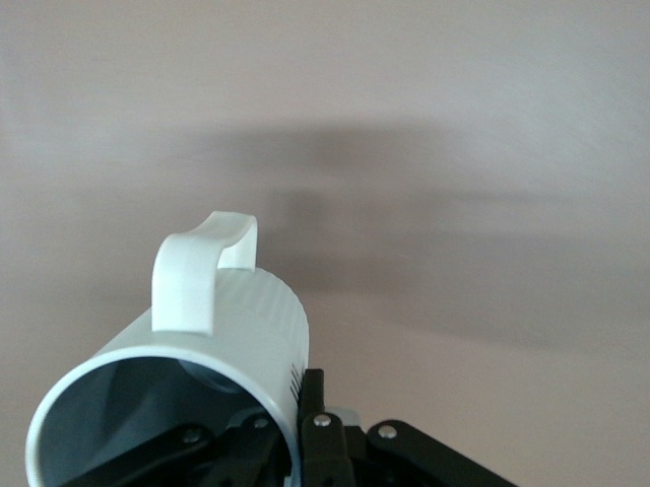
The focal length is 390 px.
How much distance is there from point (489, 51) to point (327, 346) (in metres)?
0.243

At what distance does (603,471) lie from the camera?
298 mm

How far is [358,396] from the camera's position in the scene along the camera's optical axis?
1.087 ft

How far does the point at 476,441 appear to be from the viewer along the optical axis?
315 millimetres

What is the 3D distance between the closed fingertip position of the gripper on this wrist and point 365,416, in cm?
19.6

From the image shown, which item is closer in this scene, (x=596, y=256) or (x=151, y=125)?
(x=596, y=256)

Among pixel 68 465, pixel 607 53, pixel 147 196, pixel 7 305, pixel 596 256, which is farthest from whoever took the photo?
pixel 7 305

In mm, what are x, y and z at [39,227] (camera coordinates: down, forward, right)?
(-16, 361, -268)

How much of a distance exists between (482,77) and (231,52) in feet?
0.574

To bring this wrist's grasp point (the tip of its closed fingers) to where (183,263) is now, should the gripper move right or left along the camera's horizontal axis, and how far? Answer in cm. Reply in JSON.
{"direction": "left", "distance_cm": 3.3}

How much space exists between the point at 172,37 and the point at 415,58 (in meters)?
0.179

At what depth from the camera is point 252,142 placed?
11.59 inches

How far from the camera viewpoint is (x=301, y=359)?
6.06 inches

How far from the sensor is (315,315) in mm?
320

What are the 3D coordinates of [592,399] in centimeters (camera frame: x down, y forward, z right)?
(11.3, 28.6, 19.5)

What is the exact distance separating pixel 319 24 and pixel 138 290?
0.267m

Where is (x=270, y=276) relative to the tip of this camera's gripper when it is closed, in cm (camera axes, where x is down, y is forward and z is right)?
(-4.5, 1.9, -1.6)

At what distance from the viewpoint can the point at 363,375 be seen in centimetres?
32.5

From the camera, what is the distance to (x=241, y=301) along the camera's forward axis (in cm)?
14.9

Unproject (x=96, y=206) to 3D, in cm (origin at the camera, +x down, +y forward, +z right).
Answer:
(-3.4, 34.0, -20.1)

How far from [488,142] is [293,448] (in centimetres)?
22.3

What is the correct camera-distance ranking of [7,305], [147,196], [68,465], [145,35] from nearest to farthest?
[68,465] < [145,35] < [147,196] < [7,305]

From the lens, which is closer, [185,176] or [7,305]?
[185,176]

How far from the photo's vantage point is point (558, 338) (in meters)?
0.280

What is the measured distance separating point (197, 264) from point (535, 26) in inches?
9.62

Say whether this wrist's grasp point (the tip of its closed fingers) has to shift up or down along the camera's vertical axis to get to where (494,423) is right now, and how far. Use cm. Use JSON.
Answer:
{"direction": "down", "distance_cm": 8.1}

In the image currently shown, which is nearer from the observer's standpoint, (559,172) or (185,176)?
(559,172)
